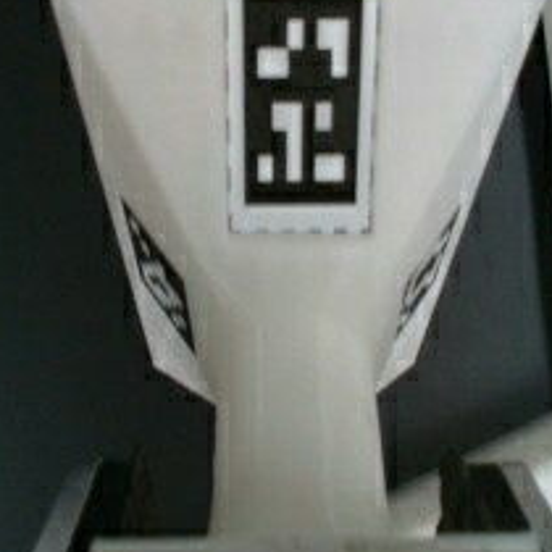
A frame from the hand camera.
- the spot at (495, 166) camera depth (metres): 0.225
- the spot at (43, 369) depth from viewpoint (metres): 0.203
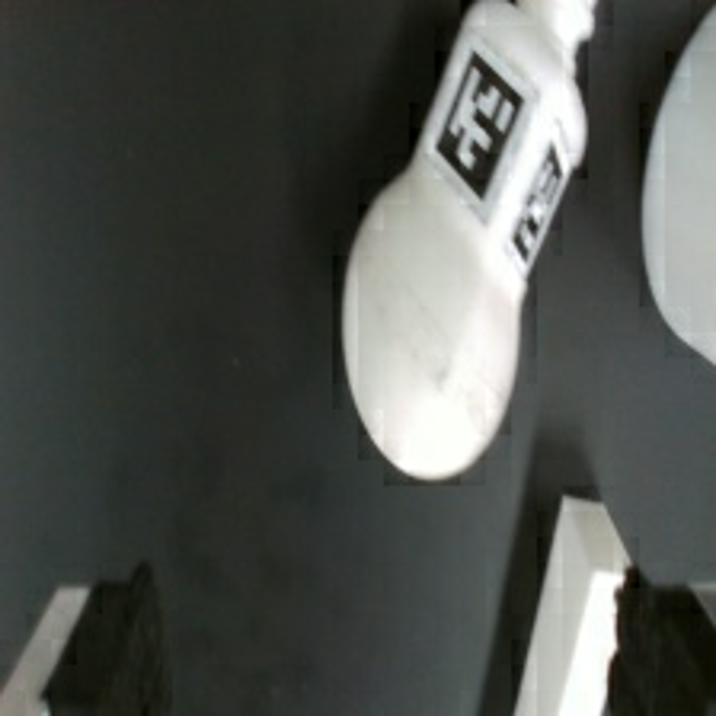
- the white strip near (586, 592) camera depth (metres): 0.218
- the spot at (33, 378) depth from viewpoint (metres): 0.207
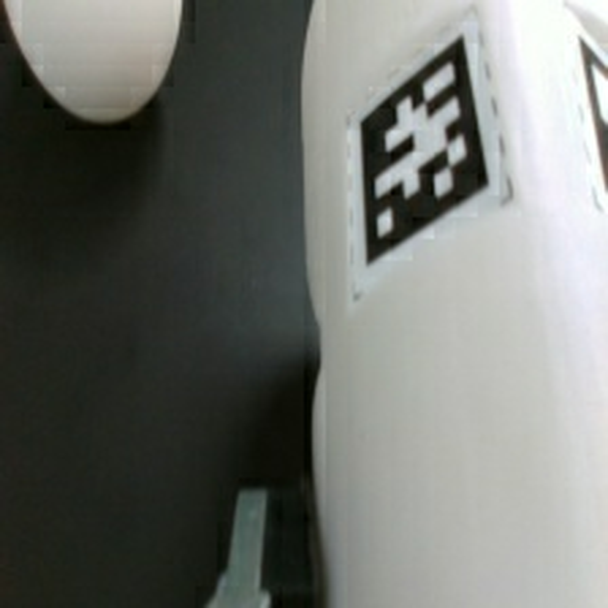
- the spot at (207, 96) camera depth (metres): 0.191
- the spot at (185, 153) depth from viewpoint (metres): 0.176
